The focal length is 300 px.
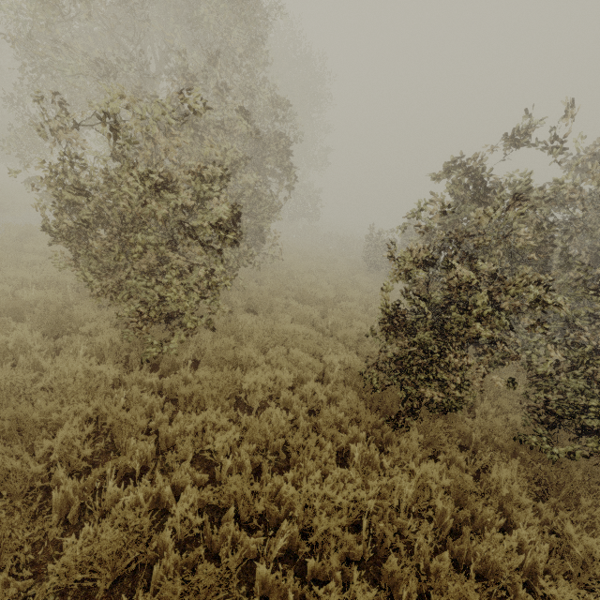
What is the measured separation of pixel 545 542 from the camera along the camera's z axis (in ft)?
12.4

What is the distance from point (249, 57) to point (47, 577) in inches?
498

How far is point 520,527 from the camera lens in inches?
152

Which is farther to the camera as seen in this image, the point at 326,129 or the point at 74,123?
the point at 326,129

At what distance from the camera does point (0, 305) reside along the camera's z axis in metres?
5.98

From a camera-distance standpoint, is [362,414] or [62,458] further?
[362,414]

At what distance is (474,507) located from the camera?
12.9 ft

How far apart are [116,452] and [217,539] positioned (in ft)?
5.86

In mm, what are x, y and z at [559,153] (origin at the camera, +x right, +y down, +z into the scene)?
(4233, -2396, 4898)

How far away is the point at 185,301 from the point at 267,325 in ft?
11.2

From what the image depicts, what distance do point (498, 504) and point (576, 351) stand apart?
3.46 metres

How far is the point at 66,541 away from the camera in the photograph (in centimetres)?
295

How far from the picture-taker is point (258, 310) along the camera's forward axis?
9.45 m

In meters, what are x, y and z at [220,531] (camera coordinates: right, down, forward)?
(-0.81, 2.36, 3.07)

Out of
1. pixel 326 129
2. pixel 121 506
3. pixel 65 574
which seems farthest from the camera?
pixel 326 129

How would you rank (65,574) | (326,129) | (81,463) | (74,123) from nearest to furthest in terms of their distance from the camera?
(65,574) → (81,463) → (74,123) → (326,129)

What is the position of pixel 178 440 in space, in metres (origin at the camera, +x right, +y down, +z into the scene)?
(-1.60, 1.85, 3.96)

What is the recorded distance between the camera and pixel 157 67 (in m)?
11.0

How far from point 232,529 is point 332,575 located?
1.11 meters

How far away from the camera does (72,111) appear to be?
358 inches

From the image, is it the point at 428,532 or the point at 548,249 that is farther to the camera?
the point at 548,249

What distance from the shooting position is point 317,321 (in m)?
9.43

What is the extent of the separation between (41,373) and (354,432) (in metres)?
4.91
